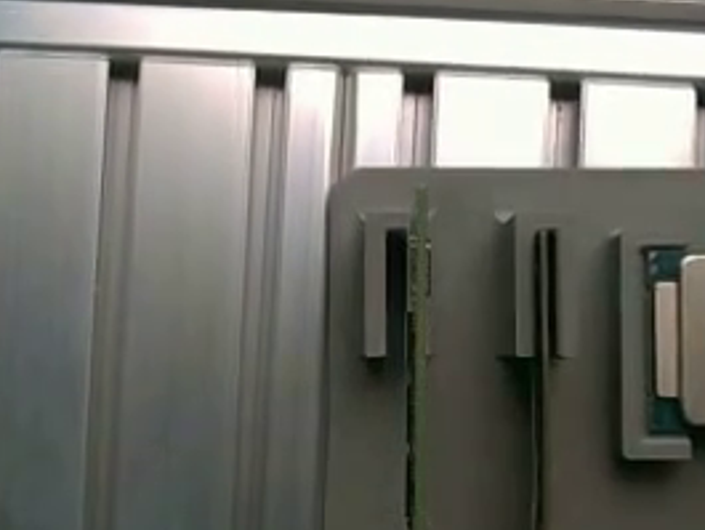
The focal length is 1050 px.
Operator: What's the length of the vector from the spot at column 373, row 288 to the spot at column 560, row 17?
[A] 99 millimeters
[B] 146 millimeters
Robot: [A] 99 millimeters
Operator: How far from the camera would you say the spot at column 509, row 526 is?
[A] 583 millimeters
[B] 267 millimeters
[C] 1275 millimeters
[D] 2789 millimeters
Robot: [B] 267 millimeters
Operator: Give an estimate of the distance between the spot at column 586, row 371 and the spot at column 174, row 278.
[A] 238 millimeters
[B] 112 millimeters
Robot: [B] 112 millimeters
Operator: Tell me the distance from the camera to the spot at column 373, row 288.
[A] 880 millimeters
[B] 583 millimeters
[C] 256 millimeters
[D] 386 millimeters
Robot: [C] 256 millimeters
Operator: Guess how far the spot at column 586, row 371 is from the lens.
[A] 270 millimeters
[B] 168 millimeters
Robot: [A] 270 millimeters
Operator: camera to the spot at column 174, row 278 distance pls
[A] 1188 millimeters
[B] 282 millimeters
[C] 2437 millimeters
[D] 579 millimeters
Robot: [B] 282 millimeters
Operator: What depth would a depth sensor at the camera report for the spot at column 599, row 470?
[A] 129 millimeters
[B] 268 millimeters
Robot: [B] 268 millimeters
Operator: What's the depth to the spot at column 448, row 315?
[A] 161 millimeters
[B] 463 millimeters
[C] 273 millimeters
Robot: [C] 273 millimeters
